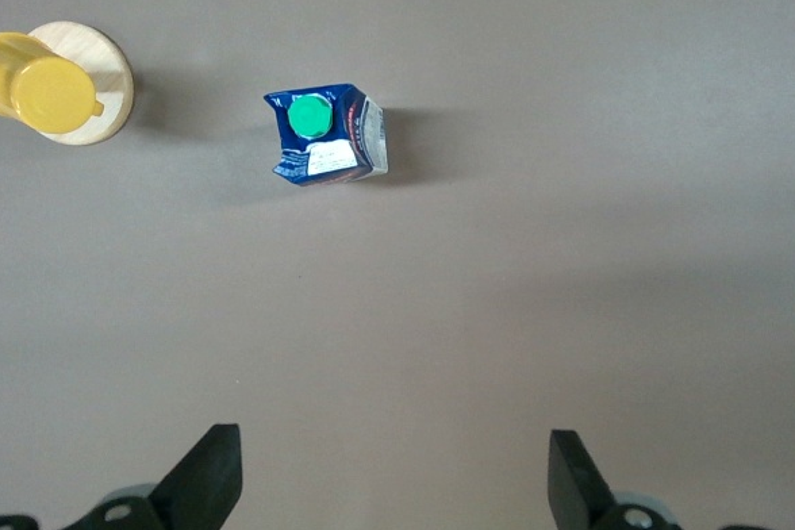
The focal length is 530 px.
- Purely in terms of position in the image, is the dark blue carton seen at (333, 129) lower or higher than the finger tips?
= higher
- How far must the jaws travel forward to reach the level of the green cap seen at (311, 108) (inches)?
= 9.6
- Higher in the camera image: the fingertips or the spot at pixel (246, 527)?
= the fingertips
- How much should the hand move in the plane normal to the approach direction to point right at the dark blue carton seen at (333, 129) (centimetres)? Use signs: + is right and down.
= (-6.3, -14.1)
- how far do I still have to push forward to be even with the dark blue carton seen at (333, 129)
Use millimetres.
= 248
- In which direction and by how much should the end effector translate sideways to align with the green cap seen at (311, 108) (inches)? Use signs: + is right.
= -3.1
